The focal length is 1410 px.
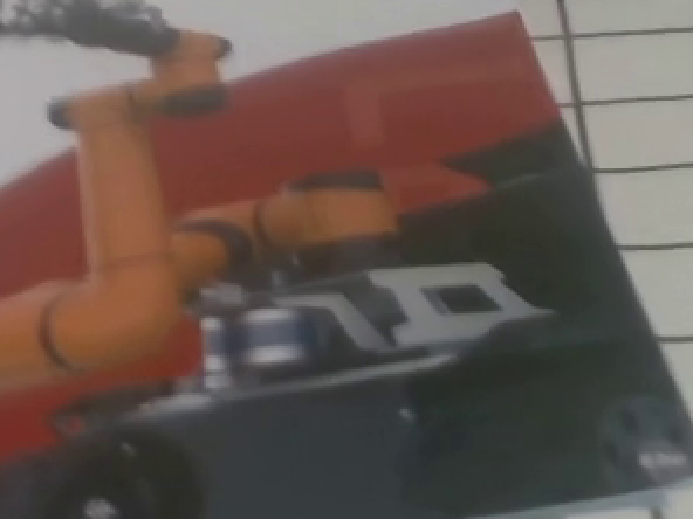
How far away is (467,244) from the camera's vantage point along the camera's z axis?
0.289 meters

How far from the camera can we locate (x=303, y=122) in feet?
1.098

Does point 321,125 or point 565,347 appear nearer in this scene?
point 565,347

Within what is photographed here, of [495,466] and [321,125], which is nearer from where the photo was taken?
[495,466]

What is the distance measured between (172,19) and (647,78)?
0.530ft

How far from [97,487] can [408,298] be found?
2.86 inches

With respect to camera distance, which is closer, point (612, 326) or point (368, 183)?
point (612, 326)

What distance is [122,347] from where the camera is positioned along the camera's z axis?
272 millimetres

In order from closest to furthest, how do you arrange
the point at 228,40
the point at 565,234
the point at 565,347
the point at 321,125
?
the point at 565,347 → the point at 565,234 → the point at 321,125 → the point at 228,40

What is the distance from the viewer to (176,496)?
0.779 feet

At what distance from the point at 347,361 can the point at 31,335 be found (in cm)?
6.3

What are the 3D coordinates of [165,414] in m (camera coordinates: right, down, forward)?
(-0.033, 0.028, 0.255)

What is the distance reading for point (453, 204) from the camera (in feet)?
0.989

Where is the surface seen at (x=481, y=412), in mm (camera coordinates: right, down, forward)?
(24, 27, 247)

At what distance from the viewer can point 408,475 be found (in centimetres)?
23.6

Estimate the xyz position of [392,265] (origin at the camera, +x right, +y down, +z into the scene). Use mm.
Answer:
(9, 1, 286)

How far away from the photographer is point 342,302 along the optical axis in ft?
0.910

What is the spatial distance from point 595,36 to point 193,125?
0.197m

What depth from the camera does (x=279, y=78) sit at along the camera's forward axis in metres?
0.353

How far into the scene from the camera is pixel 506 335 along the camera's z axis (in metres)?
0.264

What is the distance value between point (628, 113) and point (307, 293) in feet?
0.643

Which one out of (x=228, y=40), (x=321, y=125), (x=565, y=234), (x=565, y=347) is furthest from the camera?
(x=228, y=40)

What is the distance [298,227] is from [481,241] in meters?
0.039
